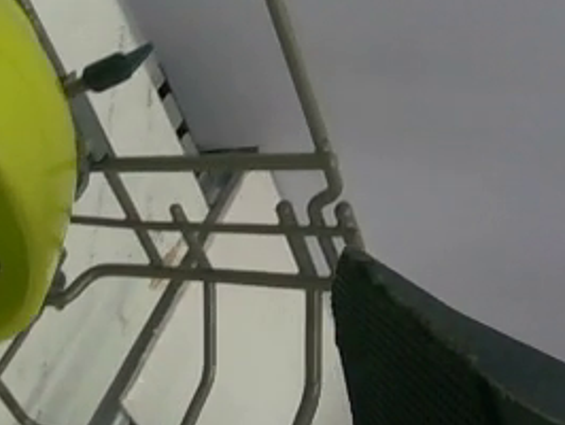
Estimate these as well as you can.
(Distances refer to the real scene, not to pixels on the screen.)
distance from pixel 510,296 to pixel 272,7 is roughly 35.4 centimetres
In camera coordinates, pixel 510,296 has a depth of 52.3 centimetres.
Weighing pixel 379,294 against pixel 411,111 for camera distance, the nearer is pixel 379,294.
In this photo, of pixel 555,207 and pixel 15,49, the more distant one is pixel 555,207.
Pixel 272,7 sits 21.2 centimetres from the camera.
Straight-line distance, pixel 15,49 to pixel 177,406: 32.0 centimetres.
